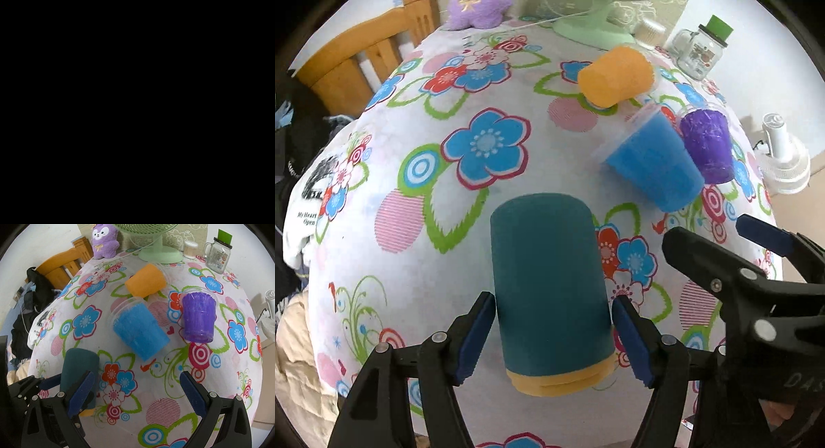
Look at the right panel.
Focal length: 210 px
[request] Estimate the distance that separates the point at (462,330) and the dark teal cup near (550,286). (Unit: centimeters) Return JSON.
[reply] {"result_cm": 4.6}
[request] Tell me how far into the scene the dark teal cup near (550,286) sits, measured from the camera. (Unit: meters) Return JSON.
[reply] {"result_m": 0.100}
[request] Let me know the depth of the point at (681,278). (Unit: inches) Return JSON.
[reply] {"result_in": 6.7}
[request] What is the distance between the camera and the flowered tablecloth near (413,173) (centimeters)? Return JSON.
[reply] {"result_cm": 16.0}
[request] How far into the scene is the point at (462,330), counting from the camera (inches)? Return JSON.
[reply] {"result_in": 3.2}
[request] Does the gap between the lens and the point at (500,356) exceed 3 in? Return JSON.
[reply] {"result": true}
